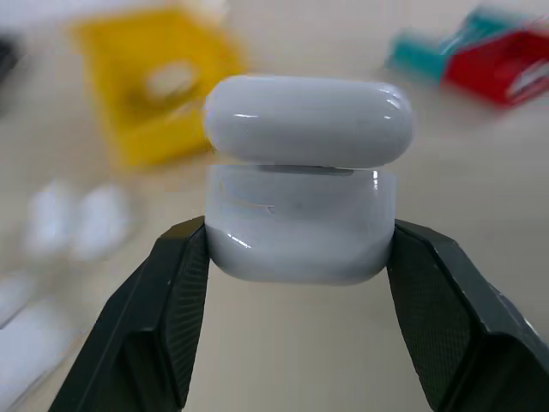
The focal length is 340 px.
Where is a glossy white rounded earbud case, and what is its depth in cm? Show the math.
Position in the image: (300, 215)
Edges: (302, 281), (310, 79)
Span in the image = sqrt((310 - 302)**2 + (281 - 79)**2) = 202 px
Physical span ~ 4.9 cm
Distance from the camera = focal length * physical span / span in the image = 340 * 4.9 / 202 = 8.2 cm
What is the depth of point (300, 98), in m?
0.076
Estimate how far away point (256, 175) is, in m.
0.086
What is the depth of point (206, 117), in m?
0.080
